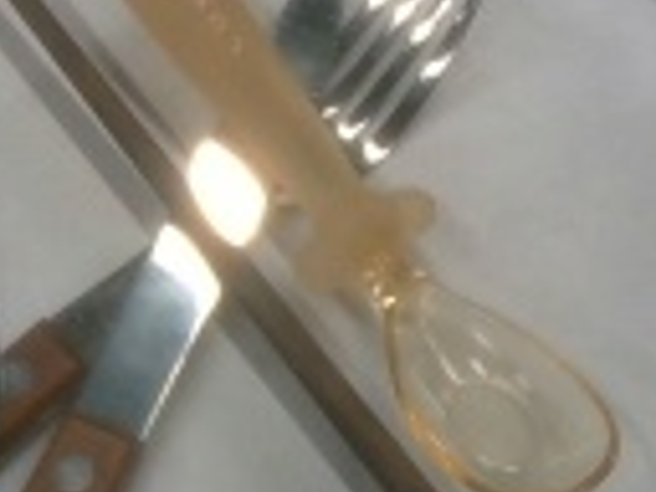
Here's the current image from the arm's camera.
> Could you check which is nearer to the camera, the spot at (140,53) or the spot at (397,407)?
spot at (397,407)
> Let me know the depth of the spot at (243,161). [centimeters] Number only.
20.1
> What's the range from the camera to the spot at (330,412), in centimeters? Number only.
18.4
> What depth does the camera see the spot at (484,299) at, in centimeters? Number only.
19.5
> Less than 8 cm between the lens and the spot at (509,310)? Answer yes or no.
No.
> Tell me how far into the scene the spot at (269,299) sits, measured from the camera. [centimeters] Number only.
19.1
